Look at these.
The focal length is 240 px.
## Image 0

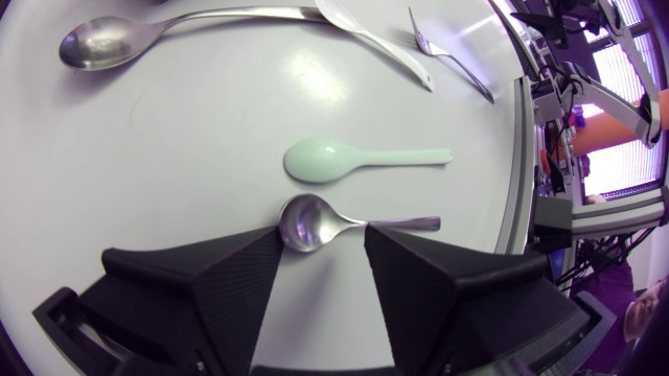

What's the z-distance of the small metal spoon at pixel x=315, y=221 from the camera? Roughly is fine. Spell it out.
Eleven centimetres.
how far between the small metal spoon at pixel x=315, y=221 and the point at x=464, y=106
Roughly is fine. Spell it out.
Twenty-one centimetres.
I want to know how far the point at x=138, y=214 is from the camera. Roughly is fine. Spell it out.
Nine centimetres.
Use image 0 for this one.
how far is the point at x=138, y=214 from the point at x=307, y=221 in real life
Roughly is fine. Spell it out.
Eight centimetres.
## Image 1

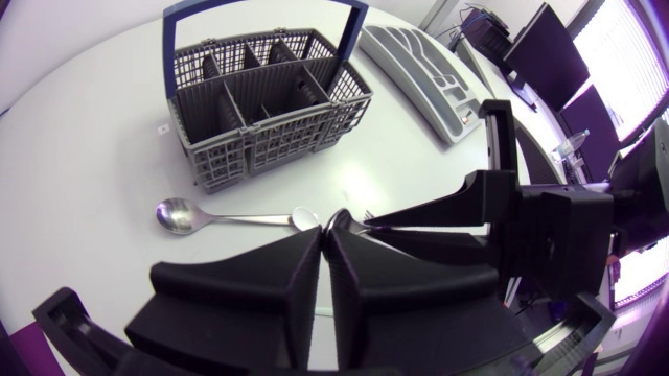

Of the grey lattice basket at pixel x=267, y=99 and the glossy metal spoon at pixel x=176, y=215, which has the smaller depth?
The glossy metal spoon.
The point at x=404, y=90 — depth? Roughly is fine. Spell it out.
Forty-nine centimetres.
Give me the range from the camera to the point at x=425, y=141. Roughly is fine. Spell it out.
Forty-five centimetres.
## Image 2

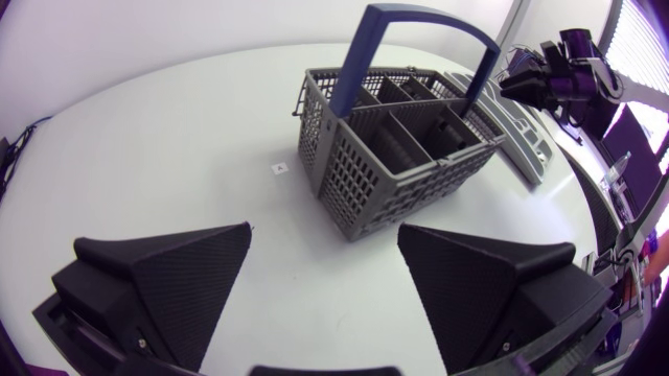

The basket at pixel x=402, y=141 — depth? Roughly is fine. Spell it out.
Twenty centimetres.
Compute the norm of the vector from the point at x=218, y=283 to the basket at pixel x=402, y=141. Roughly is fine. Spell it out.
Eighteen centimetres.
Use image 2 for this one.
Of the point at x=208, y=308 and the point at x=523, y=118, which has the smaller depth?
The point at x=208, y=308.
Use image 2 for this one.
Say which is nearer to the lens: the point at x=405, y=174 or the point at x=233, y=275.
The point at x=233, y=275.
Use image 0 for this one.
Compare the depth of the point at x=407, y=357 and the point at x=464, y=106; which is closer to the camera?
The point at x=407, y=357.
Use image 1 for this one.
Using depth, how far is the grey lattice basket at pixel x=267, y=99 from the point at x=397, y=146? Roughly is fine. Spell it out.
Twenty-five centimetres.
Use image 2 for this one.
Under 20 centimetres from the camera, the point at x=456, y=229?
Nope.
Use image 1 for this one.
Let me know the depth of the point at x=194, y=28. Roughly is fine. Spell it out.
Forty-one centimetres.
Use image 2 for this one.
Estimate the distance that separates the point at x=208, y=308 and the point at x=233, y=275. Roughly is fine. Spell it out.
Two centimetres.
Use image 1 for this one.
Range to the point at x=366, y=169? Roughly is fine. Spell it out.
Thirty-seven centimetres.
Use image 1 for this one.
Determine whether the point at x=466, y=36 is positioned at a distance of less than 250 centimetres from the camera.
Yep.
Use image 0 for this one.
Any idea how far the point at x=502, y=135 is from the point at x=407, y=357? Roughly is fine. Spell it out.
Thirty-two centimetres.
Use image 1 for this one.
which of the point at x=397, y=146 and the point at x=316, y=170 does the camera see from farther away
The point at x=397, y=146.
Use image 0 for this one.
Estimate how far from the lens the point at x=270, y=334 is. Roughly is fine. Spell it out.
Ten centimetres.
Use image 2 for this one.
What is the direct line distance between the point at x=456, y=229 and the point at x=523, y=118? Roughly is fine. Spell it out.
Fifty-seven centimetres.
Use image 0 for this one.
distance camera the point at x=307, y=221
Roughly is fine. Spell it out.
Eleven centimetres.
